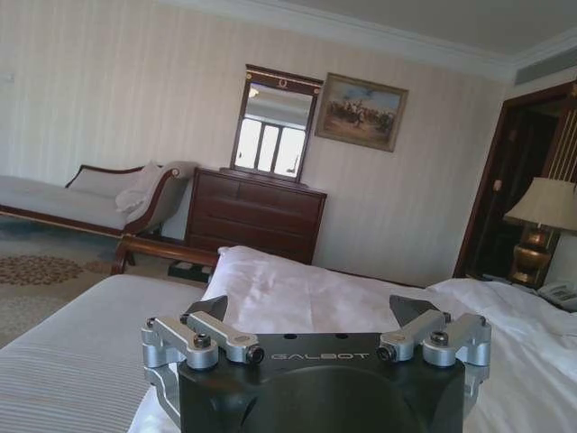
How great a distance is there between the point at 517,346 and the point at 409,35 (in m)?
3.07

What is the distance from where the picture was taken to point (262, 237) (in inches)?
124.27

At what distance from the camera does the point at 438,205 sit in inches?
142.47

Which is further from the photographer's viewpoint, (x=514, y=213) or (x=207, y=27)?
(x=207, y=27)

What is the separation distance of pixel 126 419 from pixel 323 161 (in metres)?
3.01

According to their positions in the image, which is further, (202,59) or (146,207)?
(202,59)

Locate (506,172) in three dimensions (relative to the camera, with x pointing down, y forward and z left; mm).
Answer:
(-480, 3431, -2090)

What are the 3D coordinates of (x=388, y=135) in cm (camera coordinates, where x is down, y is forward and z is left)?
(-85.0, 349.5, -95.7)

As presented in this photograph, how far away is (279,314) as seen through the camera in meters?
1.05

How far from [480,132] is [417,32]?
3.732 ft

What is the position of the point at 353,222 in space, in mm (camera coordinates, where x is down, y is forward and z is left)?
(3, 3627, -641)

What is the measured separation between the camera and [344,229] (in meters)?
3.64

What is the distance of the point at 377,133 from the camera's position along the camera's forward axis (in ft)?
11.44

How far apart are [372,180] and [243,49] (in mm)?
1772

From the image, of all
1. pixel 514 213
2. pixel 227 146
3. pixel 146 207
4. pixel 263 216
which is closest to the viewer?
pixel 514 213

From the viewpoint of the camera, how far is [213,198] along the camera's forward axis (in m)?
3.08

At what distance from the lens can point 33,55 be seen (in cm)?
329.1

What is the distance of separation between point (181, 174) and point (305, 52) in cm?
167.8

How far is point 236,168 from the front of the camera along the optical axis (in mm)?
3468

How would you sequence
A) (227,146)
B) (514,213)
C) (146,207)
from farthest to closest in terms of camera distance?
(227,146) > (146,207) > (514,213)

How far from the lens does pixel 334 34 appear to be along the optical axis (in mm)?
3336

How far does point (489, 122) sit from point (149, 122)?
3334mm

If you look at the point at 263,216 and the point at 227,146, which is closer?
the point at 263,216
